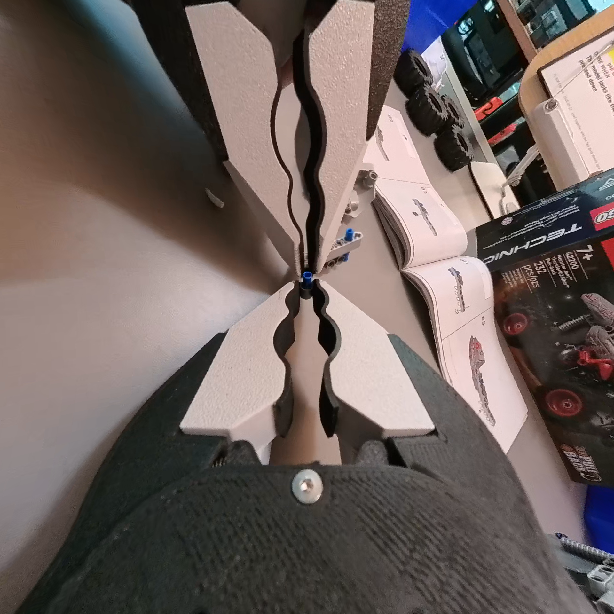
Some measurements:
Figure out whether the blue pin at pixel <307, 280> or the loose grey beam at pixel <345, 247> is nearer the camera. -> blue pin
Figure out whether pixel <9, 469> or pixel <126, 264> is nearer the camera. -> pixel <9, 469>
Figure out whether pixel <571, 495> or pixel <521, 199> is nearer the camera. -> pixel <571, 495>
Figure out whether pixel <249, 325> or pixel <573, 211> is nearer the camera. -> pixel <249, 325>
depth of pixel <240, 75>
(in centimetres) Digits only. -> 8.9
dist the blue pin at pixel <307, 280> to the loose grey beam at pixel <345, 247> in centimetres? Digits only. -> 4.3
